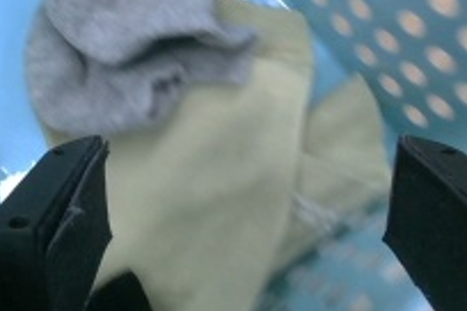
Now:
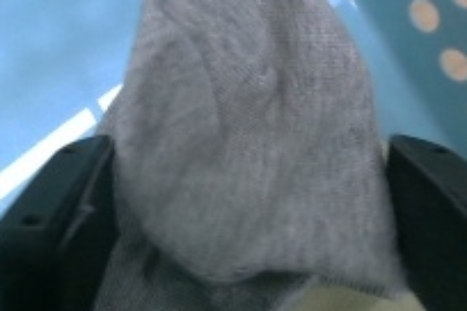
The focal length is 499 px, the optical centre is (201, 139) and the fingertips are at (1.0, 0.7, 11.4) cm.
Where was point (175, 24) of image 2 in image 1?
out of view
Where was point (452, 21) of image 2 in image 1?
out of view
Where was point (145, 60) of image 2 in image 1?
out of view
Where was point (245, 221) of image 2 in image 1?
[130, 31]
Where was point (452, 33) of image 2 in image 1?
out of view
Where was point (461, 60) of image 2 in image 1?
out of view
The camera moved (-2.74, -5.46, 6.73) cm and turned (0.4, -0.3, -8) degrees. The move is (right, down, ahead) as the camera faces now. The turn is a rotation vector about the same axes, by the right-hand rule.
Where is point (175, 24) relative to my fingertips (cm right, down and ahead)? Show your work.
Same point in image 1: out of view, so can't triangulate
Depth by eye ≈ 10.1 cm
Right of the camera = (x − centre x) × depth / focal length = (175 − 201) × 10.1 / 499 = -0.5 cm
Down from the camera = (y − centre y) × depth / focal length = (24 − 139) × 10.1 / 499 = -2.3 cm
Offset = (right, down, depth) − fingertips = (-0.5, -2.3, 10.1) − (1.0, 0.7, 11.4) = (-1.5, -3.0, -1.3) cm
Between the fingers? no
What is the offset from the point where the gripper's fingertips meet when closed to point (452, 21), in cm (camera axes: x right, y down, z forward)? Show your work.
Same point in image 1: out of view, so can't triangulate
Depth by eye ≈ 11.9 cm
Right of the camera = (x − centre x) × depth / focal length = (452 − 201) × 11.9 / 499 = 6.0 cm
Down from the camera = (y − centre y) × depth / focal length = (21 − 139) × 11.9 / 499 = -2.8 cm
Offset = (right, down, depth) − fingertips = (6.0, -2.8, 11.9) − (1.0, 0.7, 11.4) = (5.0, -3.5, 0.5) cm
Between the fingers? no
